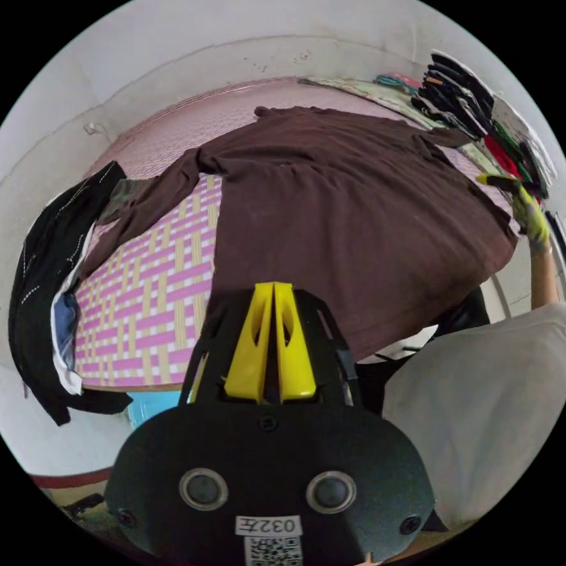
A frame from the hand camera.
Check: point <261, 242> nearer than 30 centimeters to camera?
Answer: yes
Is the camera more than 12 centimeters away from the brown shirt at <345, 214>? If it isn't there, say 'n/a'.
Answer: yes
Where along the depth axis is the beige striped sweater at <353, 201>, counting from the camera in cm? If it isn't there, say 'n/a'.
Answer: n/a
